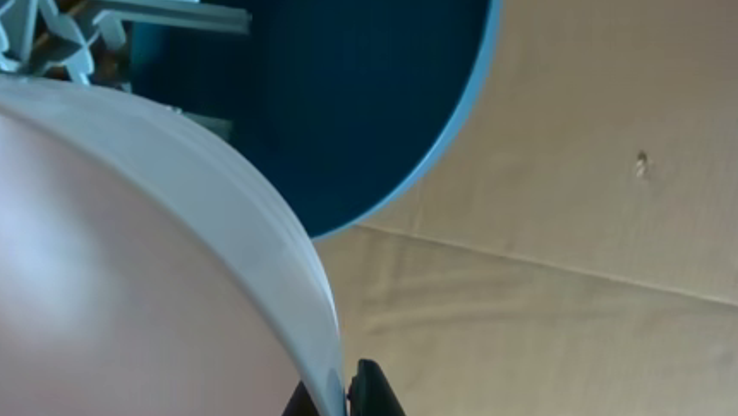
**Estimate the real-world distance between the point at (143, 301) and the point at (610, 76).**
19.9 inches.

**For the log: distance between the point at (76, 391) and the point at (634, 64)?**
20.8 inches.

**Distance of the point at (493, 334) from the lens?**
22.0 inches.

